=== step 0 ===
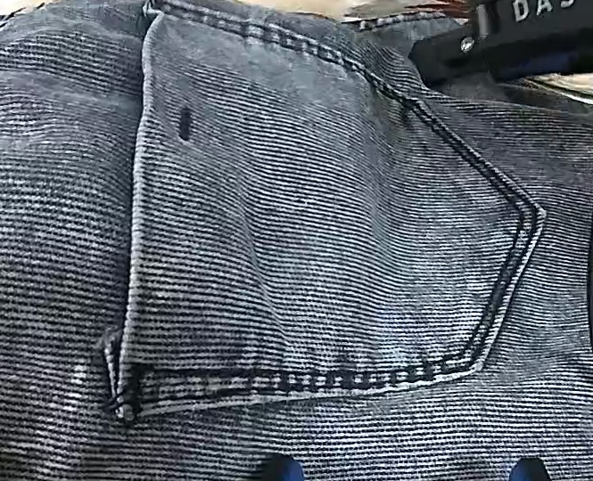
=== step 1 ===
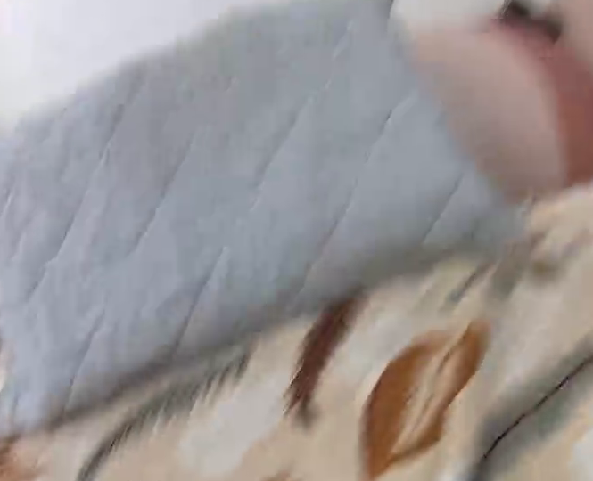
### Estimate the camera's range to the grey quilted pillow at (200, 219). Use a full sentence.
Looking through the camera, the grey quilted pillow at (200, 219) is about 557mm away.

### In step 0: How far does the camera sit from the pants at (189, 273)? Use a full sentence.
The camera depth at the pants at (189, 273) is 112mm.

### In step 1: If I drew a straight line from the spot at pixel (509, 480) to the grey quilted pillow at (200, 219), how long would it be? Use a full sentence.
Measured point to point, the spot at pixel (509, 480) and the grey quilted pillow at (200, 219) are 382mm apart.

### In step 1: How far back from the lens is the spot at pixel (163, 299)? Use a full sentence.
In camera coordinates, the spot at pixel (163, 299) has a depth of 537mm.

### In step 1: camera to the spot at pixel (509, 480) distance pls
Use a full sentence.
From the look of it, the spot at pixel (509, 480) is 343mm from the camera.

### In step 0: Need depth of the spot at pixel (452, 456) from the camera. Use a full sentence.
The camera's distance to the spot at pixel (452, 456) comes out to 119mm.

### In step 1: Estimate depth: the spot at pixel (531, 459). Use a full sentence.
Measured from the camera, the spot at pixel (531, 459) is 358mm away.

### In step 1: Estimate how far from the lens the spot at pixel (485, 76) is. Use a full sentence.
The camera's distance to the spot at pixel (485, 76) comes out to 694mm.

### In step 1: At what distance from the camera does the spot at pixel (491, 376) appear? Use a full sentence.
From the look of it, the spot at pixel (491, 376) is 432mm from the camera.

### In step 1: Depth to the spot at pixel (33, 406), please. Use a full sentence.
The camera is separated from the spot at pixel (33, 406) by 533mm.

